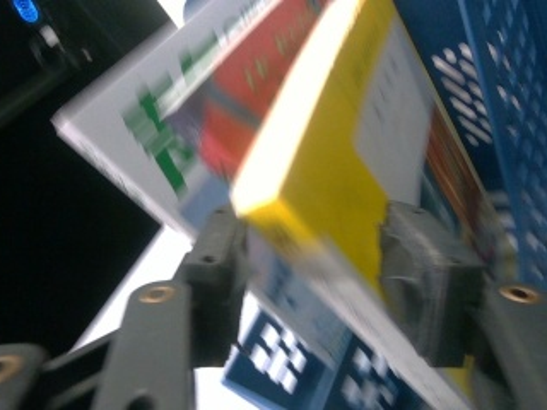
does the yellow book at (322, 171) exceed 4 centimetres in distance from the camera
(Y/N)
Y
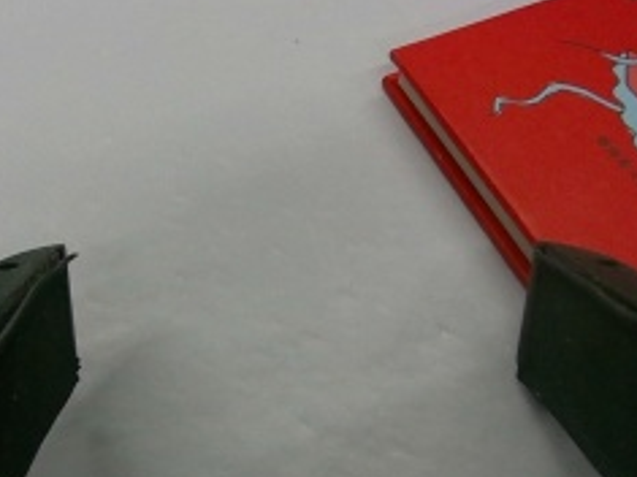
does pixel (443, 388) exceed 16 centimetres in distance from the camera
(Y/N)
N
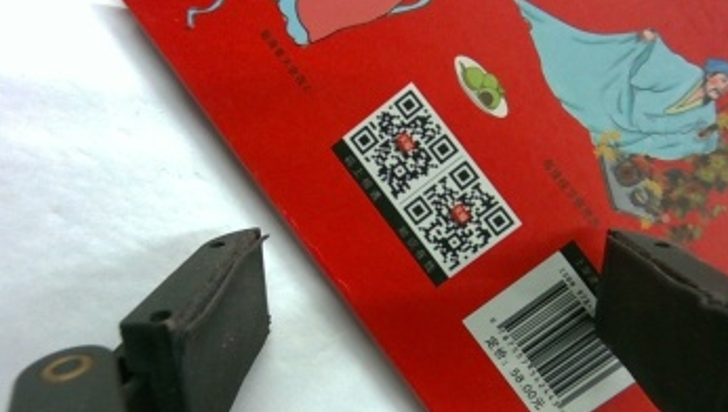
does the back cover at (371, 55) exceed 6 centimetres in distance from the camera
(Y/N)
Y
